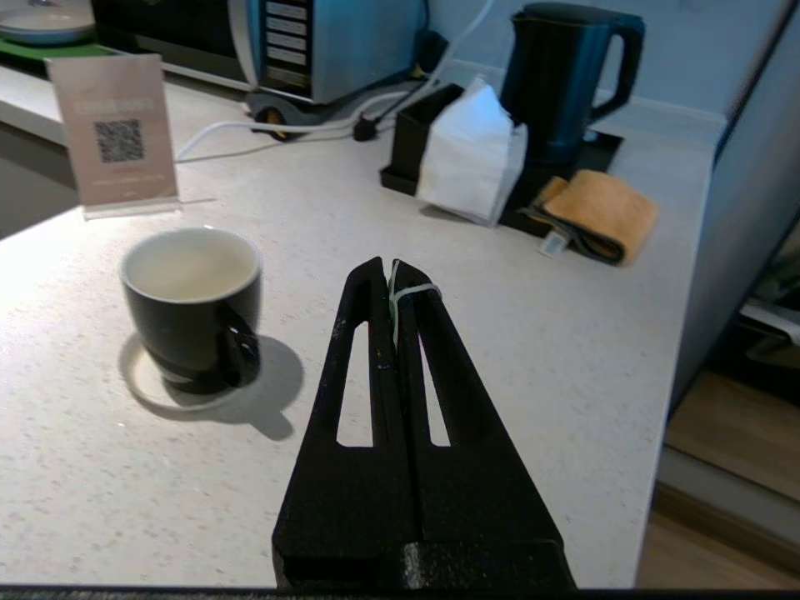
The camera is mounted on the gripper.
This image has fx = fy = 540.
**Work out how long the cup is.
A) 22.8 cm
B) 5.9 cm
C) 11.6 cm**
C)

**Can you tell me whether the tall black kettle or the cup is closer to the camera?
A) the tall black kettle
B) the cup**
B)

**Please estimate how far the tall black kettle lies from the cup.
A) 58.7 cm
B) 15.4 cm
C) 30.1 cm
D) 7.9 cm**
A)

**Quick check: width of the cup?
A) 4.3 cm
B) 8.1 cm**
B)

